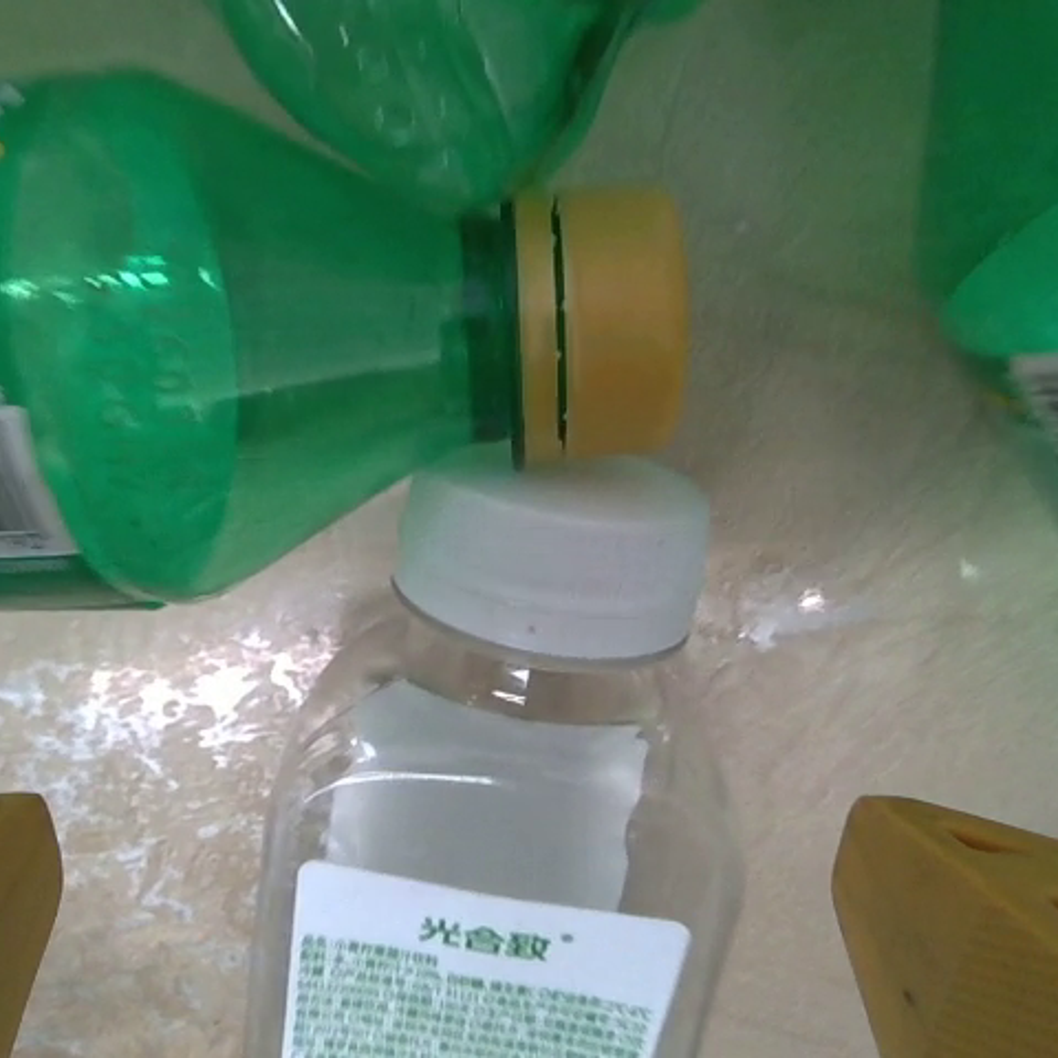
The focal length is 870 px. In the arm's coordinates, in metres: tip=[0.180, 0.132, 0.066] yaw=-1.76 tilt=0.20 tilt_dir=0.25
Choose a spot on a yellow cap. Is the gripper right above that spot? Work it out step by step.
Yellow cap: pixel (622, 322)
Going straight down, the gripper lands at: (463, 722)
Gap right in the picture ≈ 0.017 m
Gap up in the picture ≈ 0.054 m
Picture right, in the arm's axes = (cos(yaw), sin(yaw)) = (cos(-1.76), sin(-1.76)) = (-0.188, -0.982)
Picture up, in the arm's axes = (-sin(yaw), cos(yaw)) = (0.982, -0.188)
Move = gap right × picture right + gap up × picture up = 0.017 × (-0.188, -0.982) + 0.054 × (0.982, -0.188) = (0.050, -0.027) m
New position = tip + move = (0.180, 0.132) + (0.050, -0.027) = (0.230, 0.105) m
Distance to move = √(0.050² + (-0.027)²) = 0.057 m
Lined up (within 0.02 m)? 0.057 ≥ 0.02, so no
